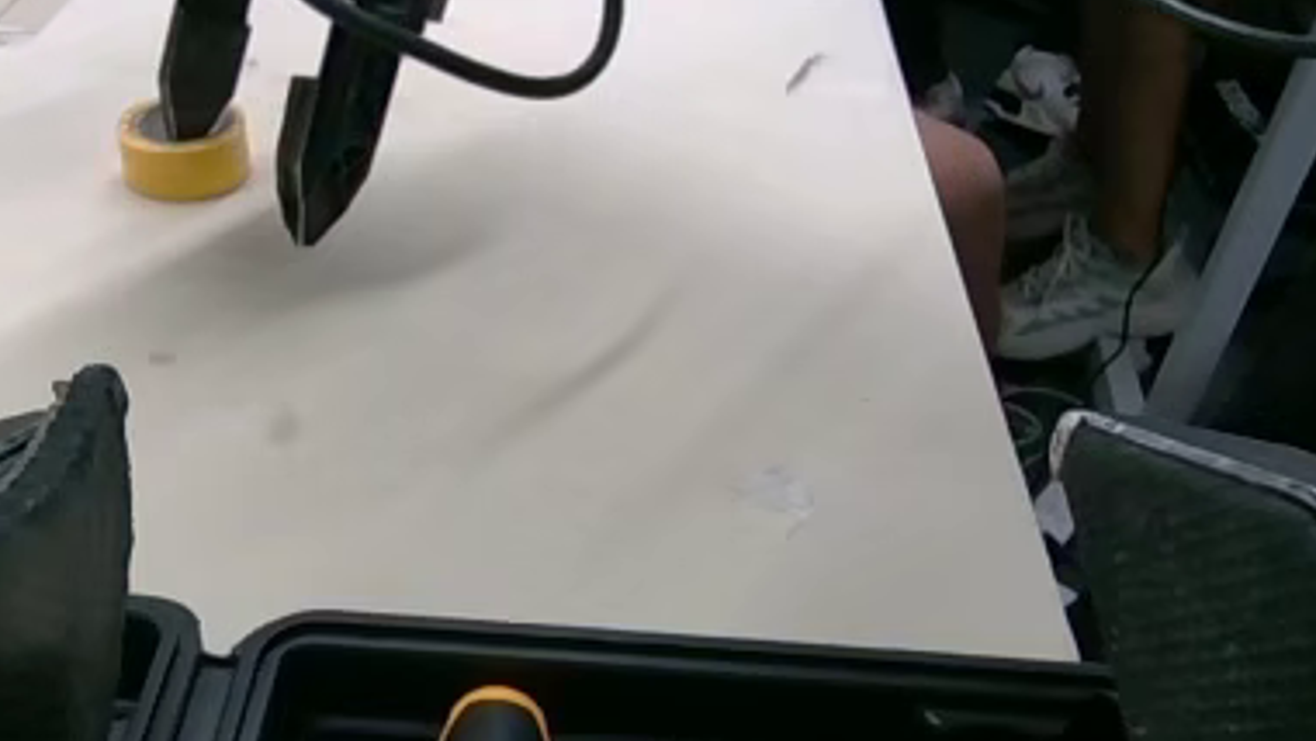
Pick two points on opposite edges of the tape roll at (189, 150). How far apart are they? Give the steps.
Physical size ≈ 4.2 cm
Edges: (122, 150), (247, 150)
Apparent size = 247 − 122 = 125 px
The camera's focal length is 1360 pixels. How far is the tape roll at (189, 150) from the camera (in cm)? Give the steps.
Depth = focal length × physical size ÷ apparent size = 1360 × 4.2 ÷ 125 = 45.7 cm
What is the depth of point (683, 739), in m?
0.28
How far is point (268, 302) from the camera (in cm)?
42.2
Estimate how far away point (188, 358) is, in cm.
39.7
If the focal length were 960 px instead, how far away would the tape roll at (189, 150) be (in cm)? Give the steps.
Depth = focal length × physical size ÷ apparent size = 960 × 4.2 ÷ 125 = 32.3 cm
